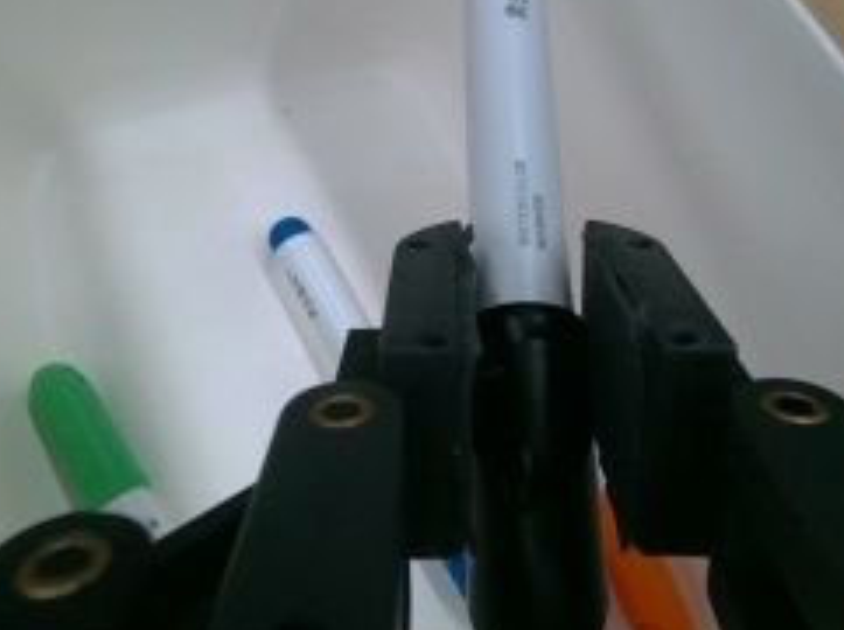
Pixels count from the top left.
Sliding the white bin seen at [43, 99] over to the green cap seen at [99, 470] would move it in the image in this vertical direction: down.
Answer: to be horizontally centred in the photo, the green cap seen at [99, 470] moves right.
